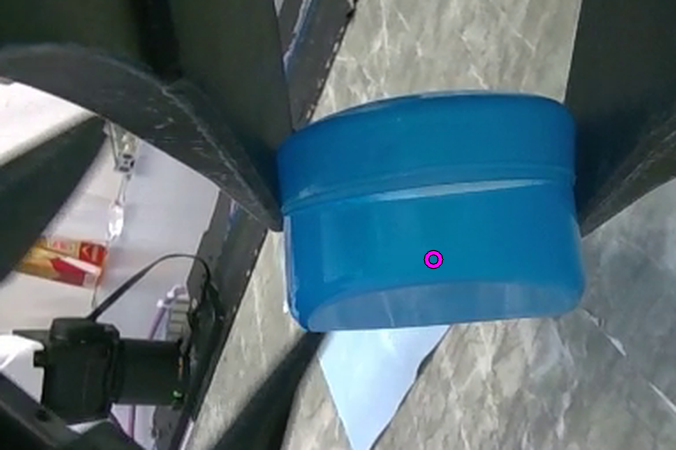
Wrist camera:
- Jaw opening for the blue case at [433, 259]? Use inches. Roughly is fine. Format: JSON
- {"answer_in": 2}
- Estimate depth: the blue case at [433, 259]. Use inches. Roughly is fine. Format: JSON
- {"answer_in": 4}
